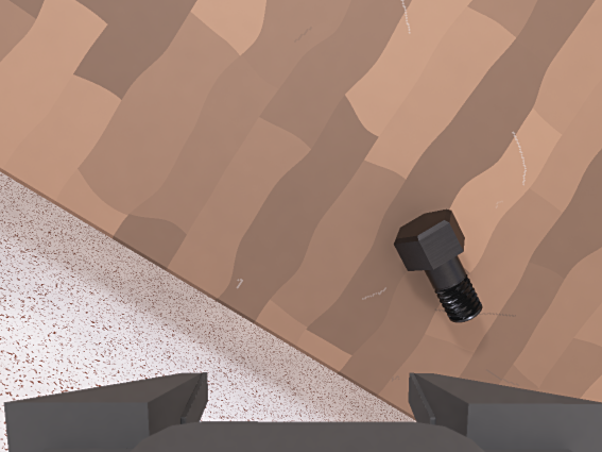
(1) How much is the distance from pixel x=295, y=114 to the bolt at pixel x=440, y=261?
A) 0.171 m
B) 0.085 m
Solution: B) 0.085 m
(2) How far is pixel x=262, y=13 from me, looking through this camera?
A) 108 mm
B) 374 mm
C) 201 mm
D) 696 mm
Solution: C) 201 mm
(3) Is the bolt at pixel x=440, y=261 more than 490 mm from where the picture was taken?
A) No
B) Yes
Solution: A) No
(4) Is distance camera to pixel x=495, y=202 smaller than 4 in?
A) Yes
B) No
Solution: B) No
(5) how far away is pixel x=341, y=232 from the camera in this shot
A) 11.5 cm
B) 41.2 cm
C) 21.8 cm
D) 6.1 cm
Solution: C) 21.8 cm
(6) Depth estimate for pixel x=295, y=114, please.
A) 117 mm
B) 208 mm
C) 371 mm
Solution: B) 208 mm
